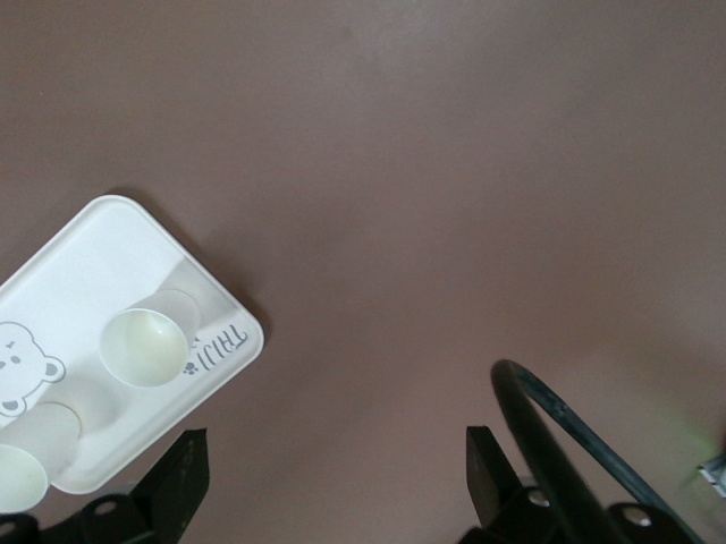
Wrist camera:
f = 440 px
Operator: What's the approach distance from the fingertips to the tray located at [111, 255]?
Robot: Approximately 27.2 centimeters.
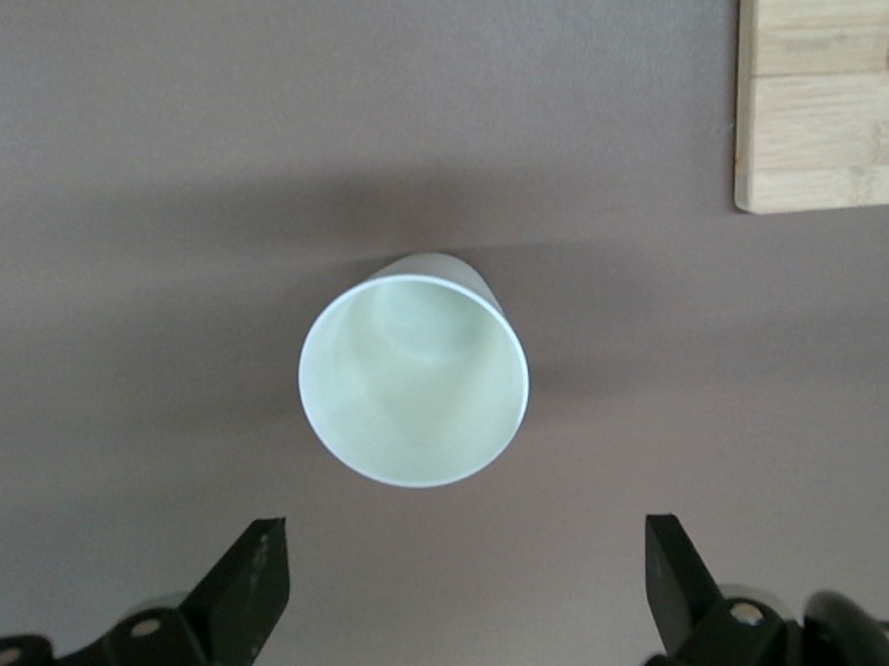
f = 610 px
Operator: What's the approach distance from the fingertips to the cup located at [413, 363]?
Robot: Approximately 11.3 centimeters.
